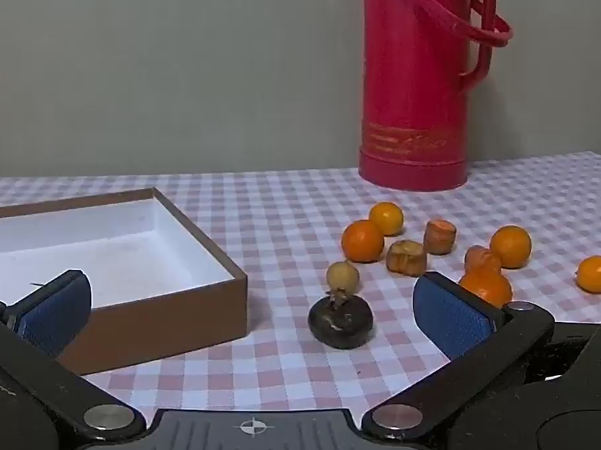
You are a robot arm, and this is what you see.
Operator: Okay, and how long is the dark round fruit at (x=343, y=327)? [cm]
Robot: About 4.2 cm, I think.
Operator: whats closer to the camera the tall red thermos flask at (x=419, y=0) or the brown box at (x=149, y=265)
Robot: Looks like the brown box.
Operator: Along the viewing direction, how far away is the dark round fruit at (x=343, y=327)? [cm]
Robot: Looks like 29.4 cm.
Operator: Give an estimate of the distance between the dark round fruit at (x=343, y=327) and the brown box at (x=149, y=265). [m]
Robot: About 0.196 m.
